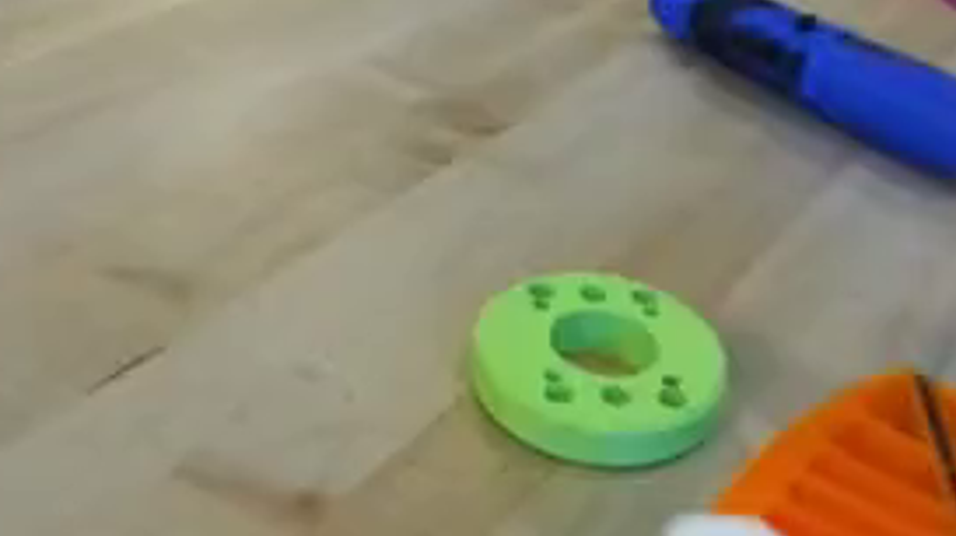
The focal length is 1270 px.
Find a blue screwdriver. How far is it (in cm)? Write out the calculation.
Position in the image: (831, 68)
Endpoints: (815, 117), (856, 36)
Span in the image = √((856 - 815)² + (117 - 36)²) = 91 px
Actual span ≈ 4.4 cm
Distance = focal length · actual span / span in the image = 1270 · 4.4 / 91 = 61.4 cm
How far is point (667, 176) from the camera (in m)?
0.582
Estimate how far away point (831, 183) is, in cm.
60.3
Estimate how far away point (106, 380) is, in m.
0.412
